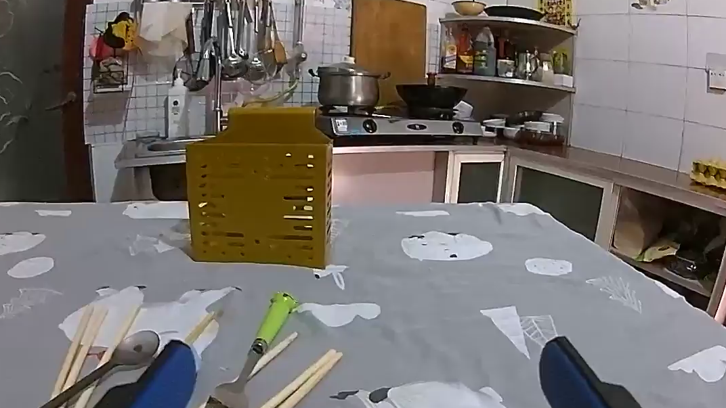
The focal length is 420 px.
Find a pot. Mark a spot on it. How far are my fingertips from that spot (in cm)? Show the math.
Where the fingertips would meet: at (368, 333), depth ≈ 12.9 cm
Pot: at (343, 84), depth ≈ 152.8 cm
Forward = object depth − fingertip depth = 152.8 − 12.9 = 139.9 cm
Right of the fingertips ≈ -8.4 cm
Down from the fingertips ≈ -54.6 cm
Straight-line distance = √(forward² + right² + down²) = √(139.9² + (-8.4)² + (-54.6)²) = 150.4 cm
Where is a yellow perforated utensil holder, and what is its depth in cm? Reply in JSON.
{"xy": [260, 181], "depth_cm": 41.5}
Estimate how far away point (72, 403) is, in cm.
19.4
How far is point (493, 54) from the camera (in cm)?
203.4
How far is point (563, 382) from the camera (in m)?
0.087
